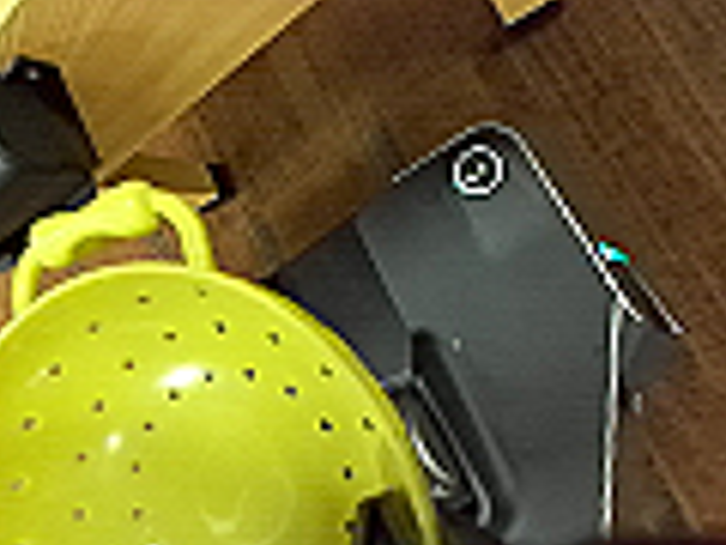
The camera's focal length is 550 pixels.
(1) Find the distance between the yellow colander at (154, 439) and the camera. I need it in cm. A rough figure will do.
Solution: 16 cm
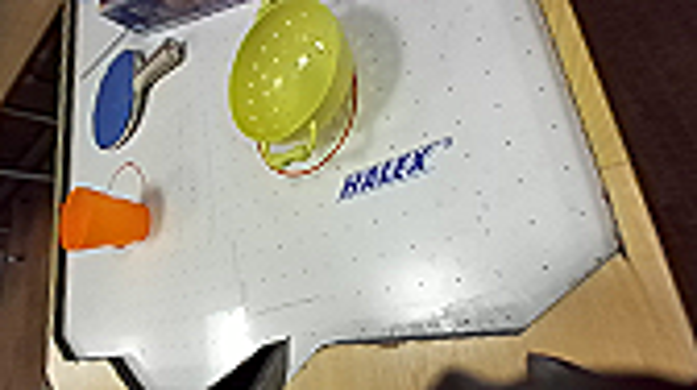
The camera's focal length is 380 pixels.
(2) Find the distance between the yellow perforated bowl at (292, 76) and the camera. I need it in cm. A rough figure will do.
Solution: 35 cm
